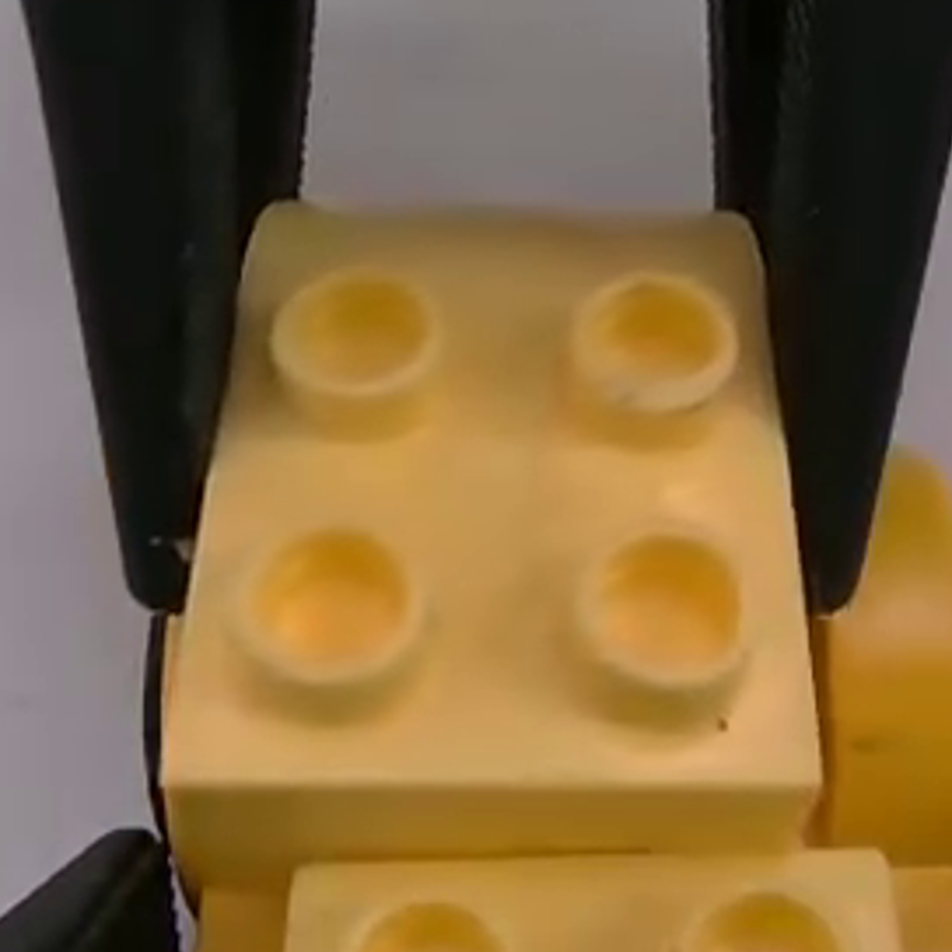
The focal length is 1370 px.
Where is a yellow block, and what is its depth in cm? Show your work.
Pixel: (911, 729)
Edges: (904, 453), (911, 862)
Size in the image = √((911 - 904)² + (862 - 453)²) = 409 px
Actual size ≈ 2.7 cm
Depth = focal length · actual size / size in the image = 1370 · 2.7 / 409 = 9.0 cm
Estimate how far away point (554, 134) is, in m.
0.17
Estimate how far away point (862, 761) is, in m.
0.09
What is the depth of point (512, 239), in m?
0.09
